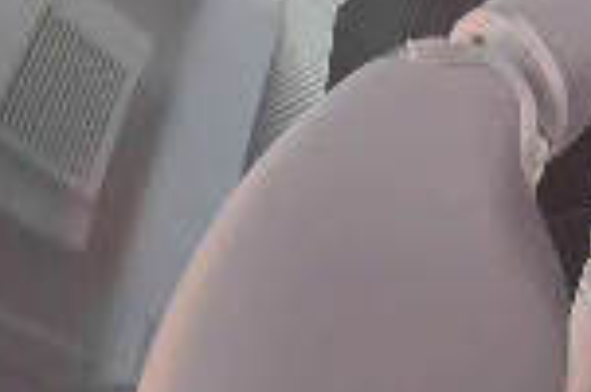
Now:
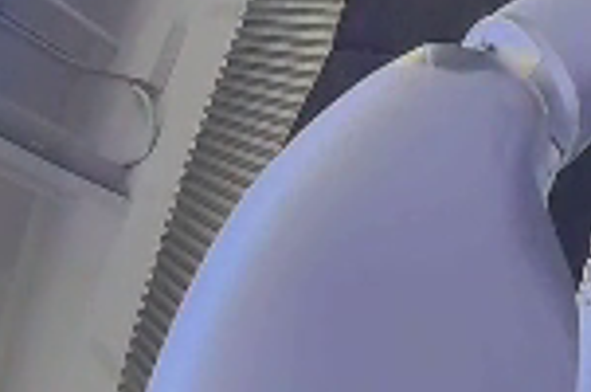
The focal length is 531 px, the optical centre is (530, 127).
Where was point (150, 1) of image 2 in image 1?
[122, 307]
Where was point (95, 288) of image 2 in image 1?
out of view
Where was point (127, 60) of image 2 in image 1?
[107, 371]
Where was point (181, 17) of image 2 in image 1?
[156, 315]
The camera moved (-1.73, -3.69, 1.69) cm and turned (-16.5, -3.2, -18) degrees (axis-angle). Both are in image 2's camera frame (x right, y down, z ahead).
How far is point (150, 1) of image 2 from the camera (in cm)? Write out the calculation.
Same point in image 1: (122, 307)
Lens distortion: too large to triangulate
Depth ≈ 156.7 cm
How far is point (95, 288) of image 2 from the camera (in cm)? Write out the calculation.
Same point in image 1: out of view, so can't triangulate
Depth ≈ 135.0 cm
